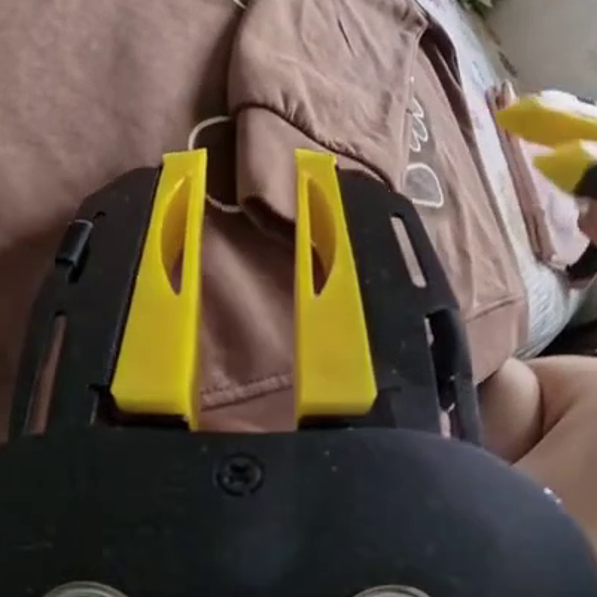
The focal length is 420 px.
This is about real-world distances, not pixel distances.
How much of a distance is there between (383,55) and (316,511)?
540 mm

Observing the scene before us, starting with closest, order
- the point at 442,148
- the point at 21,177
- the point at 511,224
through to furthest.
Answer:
1. the point at 21,177
2. the point at 442,148
3. the point at 511,224

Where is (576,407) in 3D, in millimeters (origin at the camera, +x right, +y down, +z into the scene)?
(322, 151, 446)

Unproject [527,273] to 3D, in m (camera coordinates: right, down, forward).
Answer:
(0.418, -0.020, 0.721)

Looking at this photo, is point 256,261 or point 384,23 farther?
point 384,23

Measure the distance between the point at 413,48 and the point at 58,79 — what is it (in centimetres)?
55.3

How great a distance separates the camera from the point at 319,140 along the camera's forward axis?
275mm

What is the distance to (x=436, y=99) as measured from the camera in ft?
1.852

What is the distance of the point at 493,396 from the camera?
1.681ft

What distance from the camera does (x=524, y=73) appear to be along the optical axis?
1.626 m

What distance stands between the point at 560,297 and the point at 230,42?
959 mm

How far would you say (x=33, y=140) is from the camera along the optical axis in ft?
0.547

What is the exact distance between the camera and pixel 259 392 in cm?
22.7

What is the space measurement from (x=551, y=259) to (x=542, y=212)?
0.113 m

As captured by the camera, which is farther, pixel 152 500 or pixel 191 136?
pixel 191 136

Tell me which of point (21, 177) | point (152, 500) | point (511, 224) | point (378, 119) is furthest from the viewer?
point (511, 224)

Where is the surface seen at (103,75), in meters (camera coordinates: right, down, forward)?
(-0.112, -0.121, 0.196)

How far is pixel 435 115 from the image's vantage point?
1.762ft

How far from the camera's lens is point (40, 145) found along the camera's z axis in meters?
0.169

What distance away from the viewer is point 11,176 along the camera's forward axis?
158 mm

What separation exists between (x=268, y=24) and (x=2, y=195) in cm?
27.5

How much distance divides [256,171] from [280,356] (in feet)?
0.344
